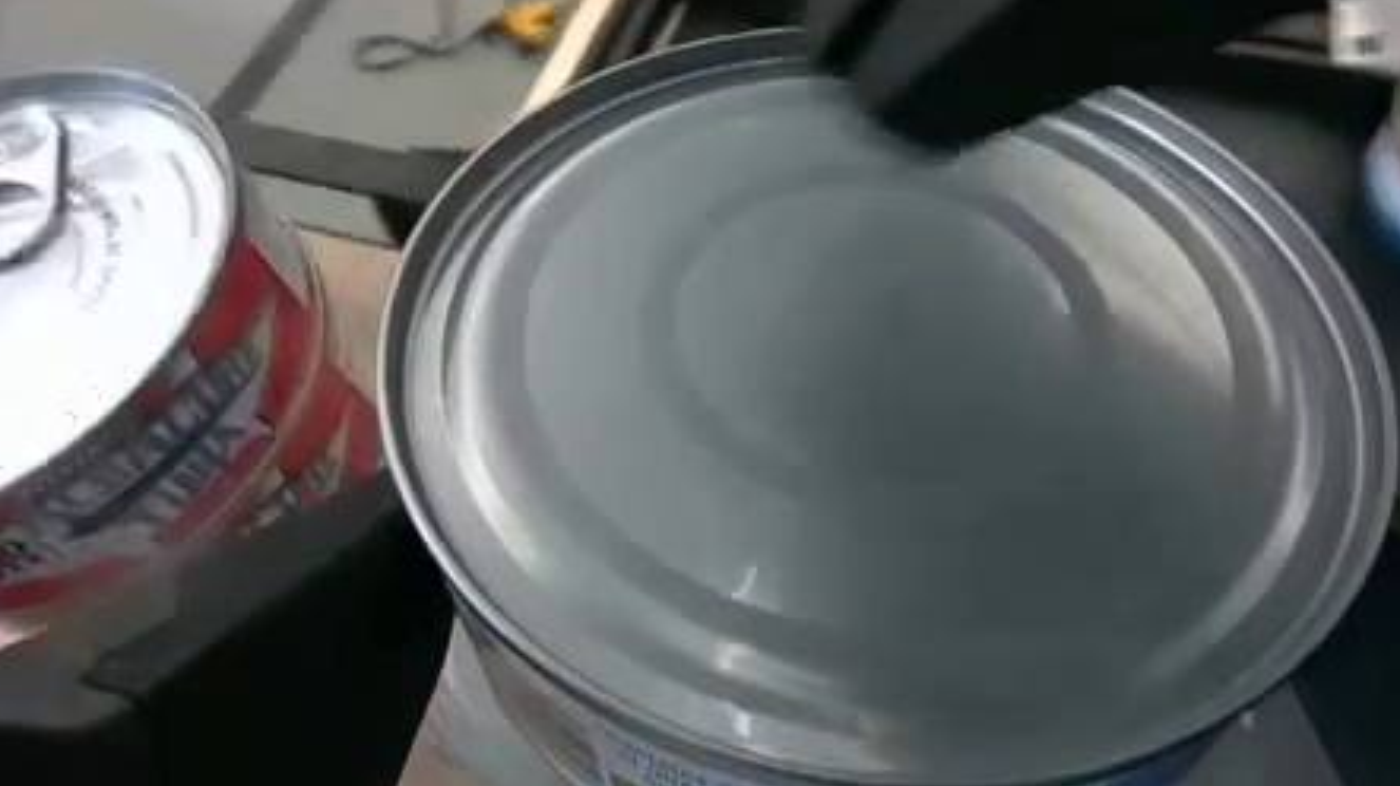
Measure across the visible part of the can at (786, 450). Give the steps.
Physical size ≈ 8.0 cm
Opposite edges: (388, 450), (1395, 450)
Size in pixels = 1395 - 388 = 1007 px
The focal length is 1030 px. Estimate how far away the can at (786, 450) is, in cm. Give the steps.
Distance from the camera = focal length · physical size / size in pixels = 1030 · 8.0 / 1007 = 8.2 cm
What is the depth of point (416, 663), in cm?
9.2
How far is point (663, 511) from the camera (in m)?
0.080
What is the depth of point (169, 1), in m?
1.796
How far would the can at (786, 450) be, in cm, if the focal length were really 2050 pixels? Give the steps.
Distance from the camera = focal length · physical size / size in pixels = 2050 · 8.0 / 1007 = 16.3 cm
